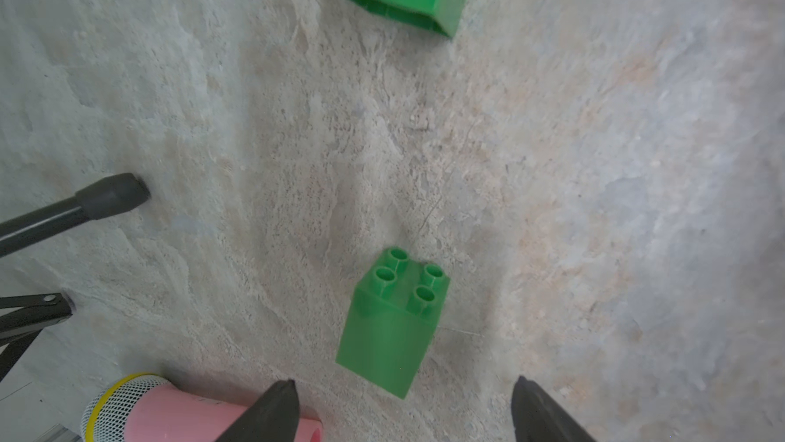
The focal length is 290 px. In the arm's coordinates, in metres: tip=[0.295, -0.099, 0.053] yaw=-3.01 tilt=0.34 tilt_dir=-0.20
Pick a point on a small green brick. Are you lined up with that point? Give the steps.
Small green brick: at (401, 292)
Going straight down, the gripper lands at: (436, 309)
Offset right in the image ≈ -0.008 m
Offset up in the image ≈ 0.020 m
Image right, in the arm's axes = (cos(yaw), sin(yaw)) = (cos(-3.01), sin(-3.01)) = (-0.991, -0.131)
Image up, in the arm's axes = (-sin(yaw), cos(yaw)) = (0.131, -0.991)
Move = offset right × image right + offset up × image up = -0.008 × (-0.991, -0.131) + 0.020 × (0.131, -0.991) = (0.011, -0.019) m
New position = tip + move = (0.295, -0.099) + (0.011, -0.019) = (0.306, -0.118) m
Distance to move = √(0.011² + (-0.019)²) = 0.022 m
Lined up (within 0.02 m)? 0.022 ≥ 0.02, so no
